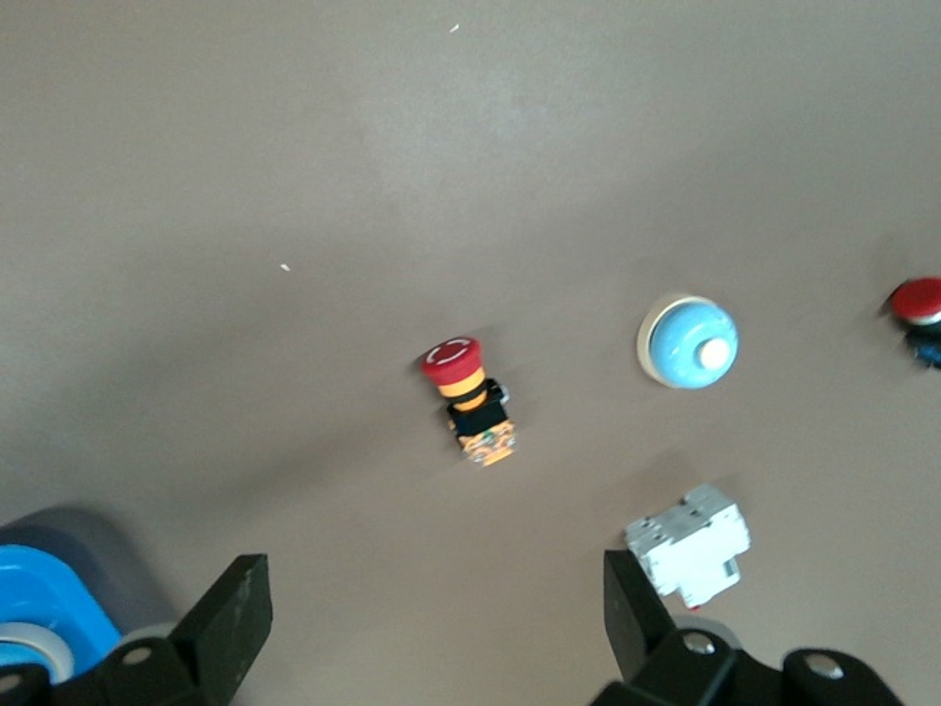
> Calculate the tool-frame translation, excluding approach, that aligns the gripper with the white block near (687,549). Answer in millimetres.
167 mm to the right and 107 mm down
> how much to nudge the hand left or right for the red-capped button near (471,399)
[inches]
0.4 in to the right
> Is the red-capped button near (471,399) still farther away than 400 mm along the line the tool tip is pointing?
No
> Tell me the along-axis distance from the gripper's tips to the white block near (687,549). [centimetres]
23.0 cm
